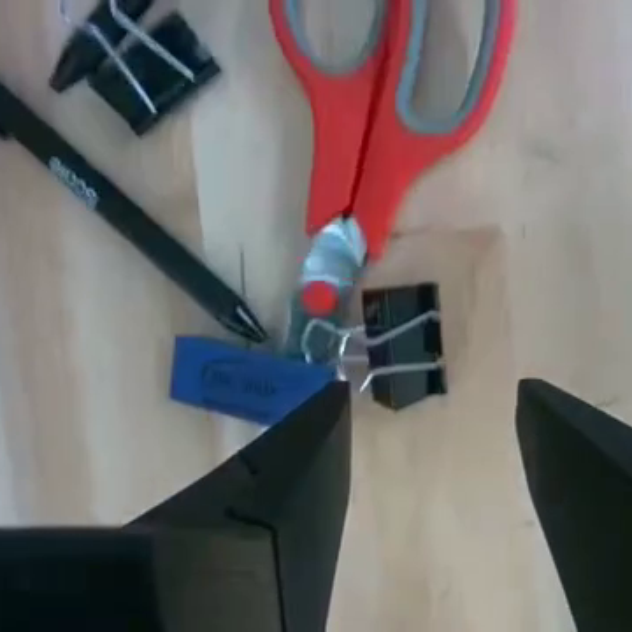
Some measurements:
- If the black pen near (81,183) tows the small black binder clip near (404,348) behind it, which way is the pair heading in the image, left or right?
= left
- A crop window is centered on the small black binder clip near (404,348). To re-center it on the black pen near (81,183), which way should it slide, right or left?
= left
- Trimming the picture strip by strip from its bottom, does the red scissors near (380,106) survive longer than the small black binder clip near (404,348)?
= yes
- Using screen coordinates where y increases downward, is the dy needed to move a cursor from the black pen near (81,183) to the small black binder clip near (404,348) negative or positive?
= positive
